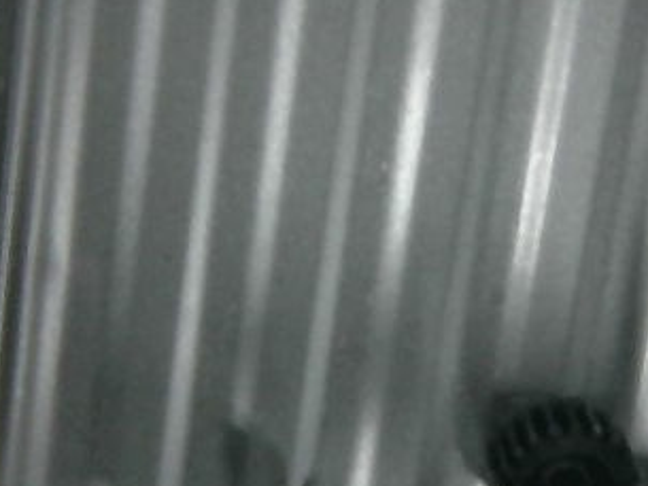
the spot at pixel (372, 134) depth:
14.8 cm
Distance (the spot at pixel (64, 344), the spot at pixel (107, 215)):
2.1 cm
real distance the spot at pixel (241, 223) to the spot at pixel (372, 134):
2.4 cm
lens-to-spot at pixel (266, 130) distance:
14.8 cm
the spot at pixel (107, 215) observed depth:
15.2 cm
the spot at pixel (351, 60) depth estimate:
14.6 cm
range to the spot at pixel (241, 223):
15.1 cm
